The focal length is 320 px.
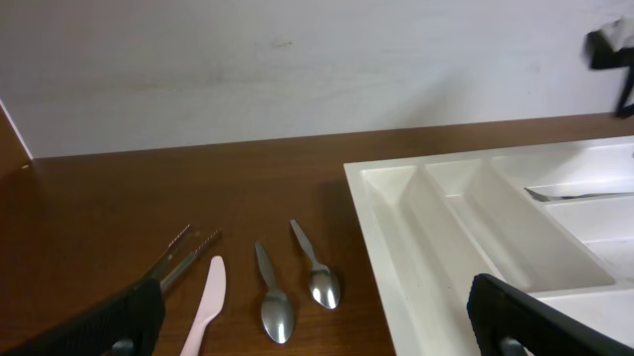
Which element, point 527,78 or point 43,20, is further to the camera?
point 527,78

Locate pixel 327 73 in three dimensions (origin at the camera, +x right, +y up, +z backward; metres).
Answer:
(0.019, 0.184, -0.567)

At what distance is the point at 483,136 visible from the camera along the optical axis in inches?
22.25

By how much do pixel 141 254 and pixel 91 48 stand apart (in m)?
0.385

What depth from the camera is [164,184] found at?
19.82 inches

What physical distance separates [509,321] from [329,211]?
336 millimetres

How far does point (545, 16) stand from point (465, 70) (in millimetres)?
148

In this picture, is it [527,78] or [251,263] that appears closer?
[251,263]

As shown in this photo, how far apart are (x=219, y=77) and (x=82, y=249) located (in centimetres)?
33.5

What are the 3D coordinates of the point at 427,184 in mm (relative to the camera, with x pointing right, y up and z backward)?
(126, -7, -368)

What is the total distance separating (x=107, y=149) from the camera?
615mm

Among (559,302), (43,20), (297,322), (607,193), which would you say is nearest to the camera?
(559,302)

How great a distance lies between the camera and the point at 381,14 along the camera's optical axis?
1.727 ft

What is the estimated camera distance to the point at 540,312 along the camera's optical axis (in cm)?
6.8

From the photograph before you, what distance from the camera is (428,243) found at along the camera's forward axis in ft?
1.141

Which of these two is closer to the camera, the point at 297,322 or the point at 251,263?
the point at 297,322

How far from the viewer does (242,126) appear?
0.605m

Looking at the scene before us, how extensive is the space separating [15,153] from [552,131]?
3.184ft

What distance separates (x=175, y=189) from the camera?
48.6 cm

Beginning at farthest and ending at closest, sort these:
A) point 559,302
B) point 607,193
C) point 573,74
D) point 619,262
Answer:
1. point 573,74
2. point 607,193
3. point 619,262
4. point 559,302

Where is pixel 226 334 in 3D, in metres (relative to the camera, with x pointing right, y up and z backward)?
(-0.077, -0.133, -0.272)

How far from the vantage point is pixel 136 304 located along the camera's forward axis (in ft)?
0.270

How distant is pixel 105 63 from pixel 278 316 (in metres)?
0.522
